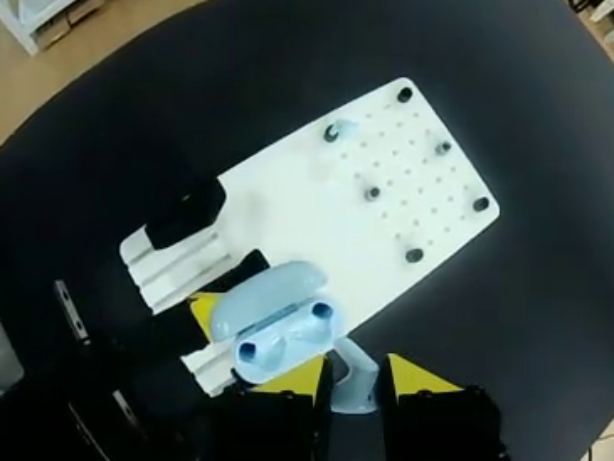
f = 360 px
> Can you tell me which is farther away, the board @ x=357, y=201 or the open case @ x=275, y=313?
the board
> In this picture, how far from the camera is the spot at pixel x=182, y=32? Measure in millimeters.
304 mm
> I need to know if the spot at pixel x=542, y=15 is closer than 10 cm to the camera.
nope
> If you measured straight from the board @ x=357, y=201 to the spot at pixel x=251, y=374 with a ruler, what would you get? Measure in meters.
0.181 m
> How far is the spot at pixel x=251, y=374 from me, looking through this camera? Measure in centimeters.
13.2 cm
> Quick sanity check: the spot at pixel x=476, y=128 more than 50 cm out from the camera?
nope
